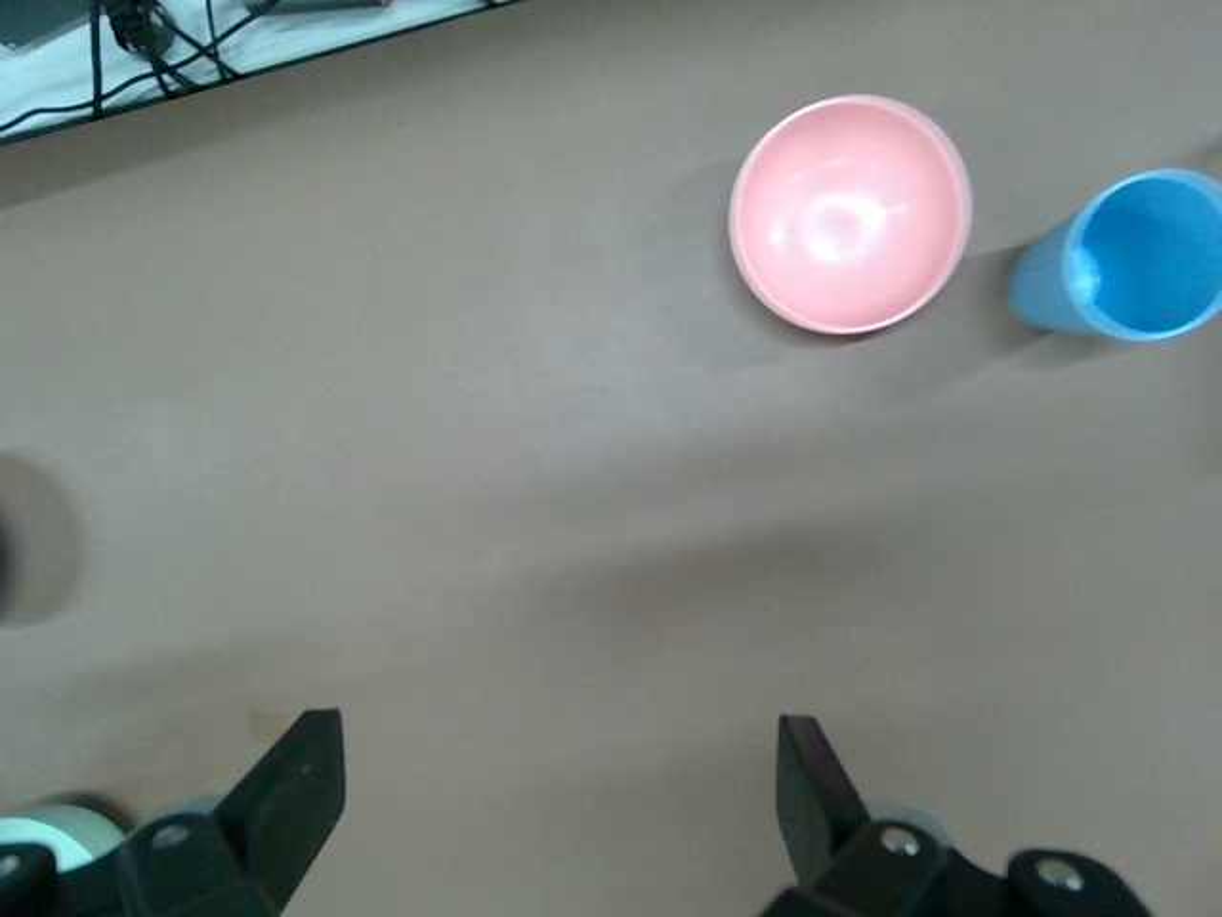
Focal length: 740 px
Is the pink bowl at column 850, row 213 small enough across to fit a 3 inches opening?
No
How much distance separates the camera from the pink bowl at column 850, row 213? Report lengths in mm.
Approximately 470 millimetres
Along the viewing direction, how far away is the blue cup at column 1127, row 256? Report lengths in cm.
Approximately 43.1 centimetres
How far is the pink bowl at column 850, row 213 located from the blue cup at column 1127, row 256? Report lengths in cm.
Approximately 16.1 centimetres
